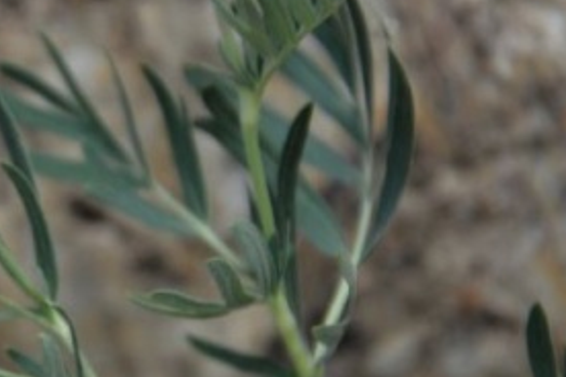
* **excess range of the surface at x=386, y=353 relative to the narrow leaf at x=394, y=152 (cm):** 5.5
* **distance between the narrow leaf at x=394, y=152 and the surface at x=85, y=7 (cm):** 5.6
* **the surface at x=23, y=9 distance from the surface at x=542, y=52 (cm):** 6.3
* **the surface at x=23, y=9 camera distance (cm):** 31.3
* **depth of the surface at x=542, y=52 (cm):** 31.6
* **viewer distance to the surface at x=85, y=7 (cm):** 31.3
